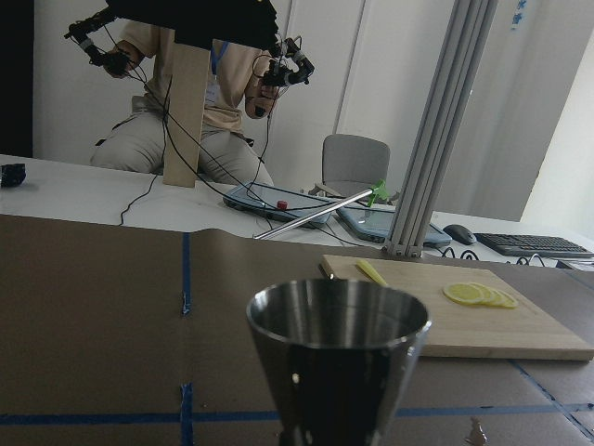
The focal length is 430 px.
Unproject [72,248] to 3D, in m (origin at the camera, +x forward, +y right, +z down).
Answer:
(0.588, -0.306, 0.031)

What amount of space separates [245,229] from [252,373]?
662 mm

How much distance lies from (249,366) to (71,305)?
0.682ft

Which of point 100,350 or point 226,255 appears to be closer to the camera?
point 100,350

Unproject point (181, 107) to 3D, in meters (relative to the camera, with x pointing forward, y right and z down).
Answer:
(1.219, -0.327, -0.334)

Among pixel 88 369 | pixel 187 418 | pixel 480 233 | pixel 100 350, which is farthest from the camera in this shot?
pixel 480 233

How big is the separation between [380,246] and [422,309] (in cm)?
90.6

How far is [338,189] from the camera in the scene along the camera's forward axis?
2.323 meters

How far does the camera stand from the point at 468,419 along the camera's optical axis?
42.5cm

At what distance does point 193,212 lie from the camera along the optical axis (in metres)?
1.113

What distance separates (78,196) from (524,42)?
249.2 cm

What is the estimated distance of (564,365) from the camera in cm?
55.9

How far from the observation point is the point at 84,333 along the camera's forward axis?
0.430 meters

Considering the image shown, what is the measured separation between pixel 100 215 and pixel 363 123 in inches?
82.36

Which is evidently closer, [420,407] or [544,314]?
[420,407]

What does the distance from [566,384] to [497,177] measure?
2343mm

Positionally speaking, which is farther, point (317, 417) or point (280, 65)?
point (280, 65)

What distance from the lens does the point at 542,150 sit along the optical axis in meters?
2.371

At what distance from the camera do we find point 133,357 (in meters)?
0.413

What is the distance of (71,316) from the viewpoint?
451mm

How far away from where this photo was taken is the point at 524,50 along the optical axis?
2461 millimetres

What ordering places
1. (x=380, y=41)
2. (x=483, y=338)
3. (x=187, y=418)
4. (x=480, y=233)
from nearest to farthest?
(x=187, y=418), (x=483, y=338), (x=480, y=233), (x=380, y=41)

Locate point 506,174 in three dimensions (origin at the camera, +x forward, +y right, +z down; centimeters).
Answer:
(257.6, 124.7, -30.6)
